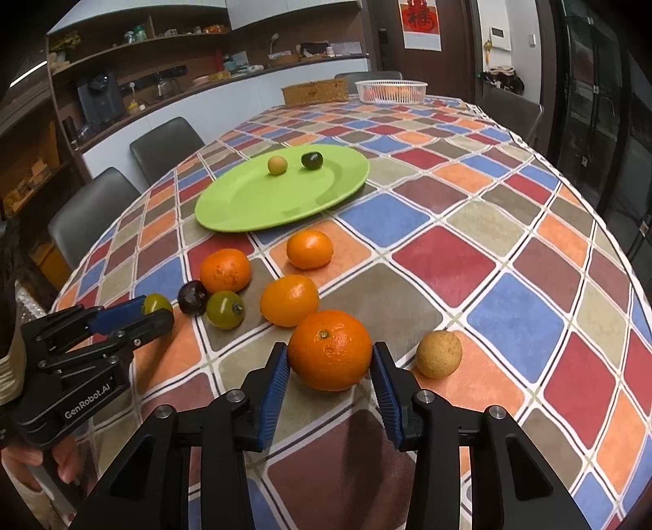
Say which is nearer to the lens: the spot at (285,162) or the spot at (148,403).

It looks like the spot at (148,403) is nearer.

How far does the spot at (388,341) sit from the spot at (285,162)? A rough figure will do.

Estimated: 0.28m.

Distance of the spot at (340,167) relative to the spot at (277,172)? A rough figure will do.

That's roughly 0.09m.

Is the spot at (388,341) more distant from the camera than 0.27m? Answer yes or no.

No.

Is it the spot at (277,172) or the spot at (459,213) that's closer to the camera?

The spot at (459,213) sits closer.

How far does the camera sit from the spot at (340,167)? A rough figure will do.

That's 0.29m.

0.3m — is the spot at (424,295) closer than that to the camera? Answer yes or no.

Yes.

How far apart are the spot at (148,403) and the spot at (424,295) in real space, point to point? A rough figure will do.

0.22m or so.

